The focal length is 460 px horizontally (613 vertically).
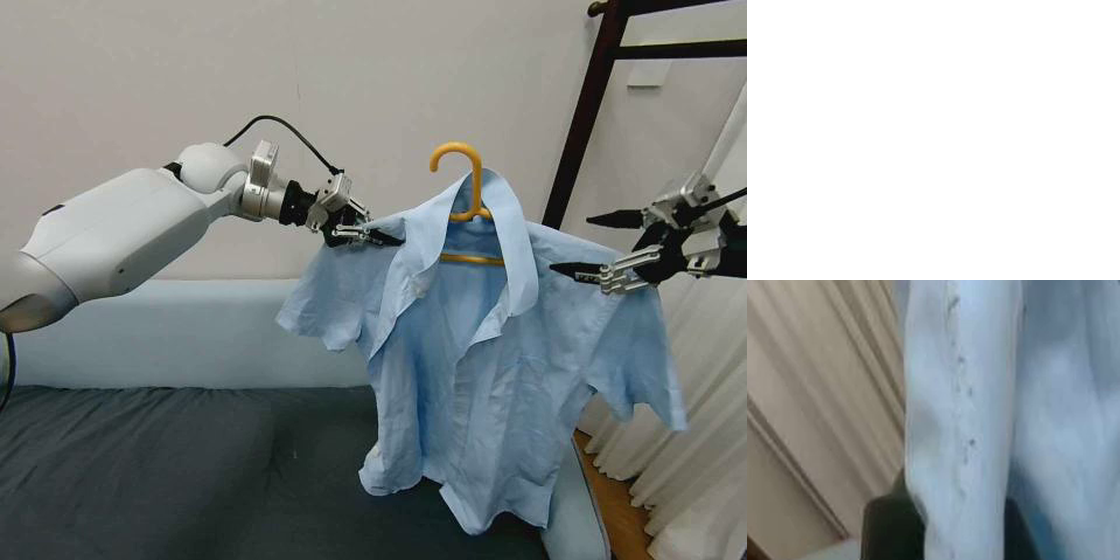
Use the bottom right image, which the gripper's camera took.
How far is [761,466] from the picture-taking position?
3.801ft

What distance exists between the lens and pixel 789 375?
1.189 m

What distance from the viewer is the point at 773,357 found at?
115.2 cm

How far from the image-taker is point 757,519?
3.350 feet

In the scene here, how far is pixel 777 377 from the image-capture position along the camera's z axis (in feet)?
3.868
